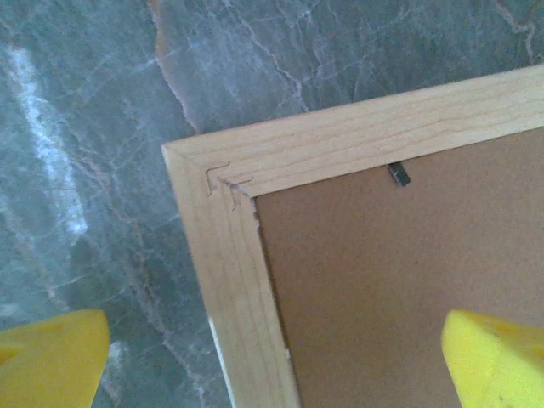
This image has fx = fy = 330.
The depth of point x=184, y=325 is 11.3 cm.
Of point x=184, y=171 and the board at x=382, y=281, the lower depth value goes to point x=184, y=171.
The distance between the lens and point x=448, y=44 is 11.7 cm.
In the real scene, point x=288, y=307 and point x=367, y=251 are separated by 3.5 cm, point to point.
